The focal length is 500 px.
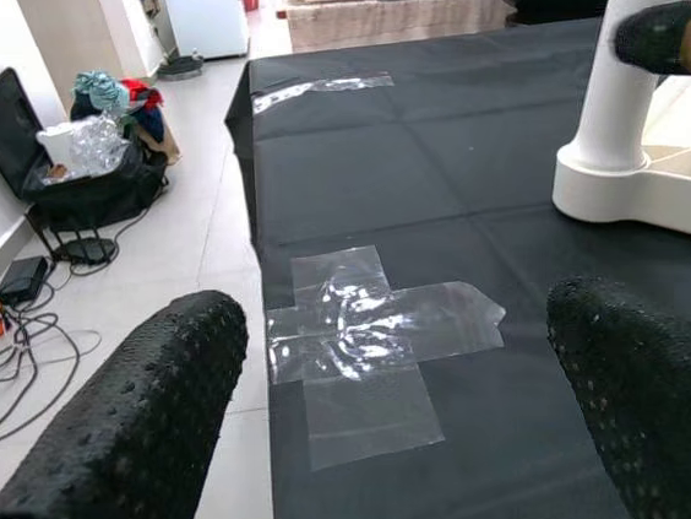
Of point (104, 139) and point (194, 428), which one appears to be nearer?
point (194, 428)

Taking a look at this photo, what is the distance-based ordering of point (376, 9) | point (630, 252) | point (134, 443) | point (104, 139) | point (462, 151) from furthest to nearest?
1. point (104, 139)
2. point (376, 9)
3. point (462, 151)
4. point (630, 252)
5. point (134, 443)

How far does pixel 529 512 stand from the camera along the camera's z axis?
6.56 inches

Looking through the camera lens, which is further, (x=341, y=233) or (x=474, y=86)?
(x=474, y=86)

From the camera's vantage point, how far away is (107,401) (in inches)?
2.53

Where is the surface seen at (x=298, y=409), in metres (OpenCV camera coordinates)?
(-0.020, 0.064, 0.215)

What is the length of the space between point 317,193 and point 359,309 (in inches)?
5.50

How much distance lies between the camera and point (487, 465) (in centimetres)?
18.3

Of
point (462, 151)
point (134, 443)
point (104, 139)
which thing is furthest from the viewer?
point (104, 139)

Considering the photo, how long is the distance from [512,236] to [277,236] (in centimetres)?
15.0

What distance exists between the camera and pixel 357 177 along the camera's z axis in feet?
1.293

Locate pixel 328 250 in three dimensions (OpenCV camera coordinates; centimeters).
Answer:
(-0.9, -0.5, 31.1)

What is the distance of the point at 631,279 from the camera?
0.857 feet

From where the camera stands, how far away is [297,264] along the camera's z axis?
30.4 cm

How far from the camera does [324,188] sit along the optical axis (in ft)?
1.255

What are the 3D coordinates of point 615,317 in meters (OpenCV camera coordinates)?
(0.044, 0.009, 0.079)

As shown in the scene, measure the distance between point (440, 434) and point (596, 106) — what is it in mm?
214

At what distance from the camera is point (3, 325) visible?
4.627ft

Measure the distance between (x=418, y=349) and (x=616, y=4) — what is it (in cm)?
21.0

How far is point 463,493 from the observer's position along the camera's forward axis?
175 millimetres

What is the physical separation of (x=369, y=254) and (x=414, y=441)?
133mm

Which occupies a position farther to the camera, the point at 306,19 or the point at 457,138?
the point at 306,19

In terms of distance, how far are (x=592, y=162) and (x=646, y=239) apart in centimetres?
5.6
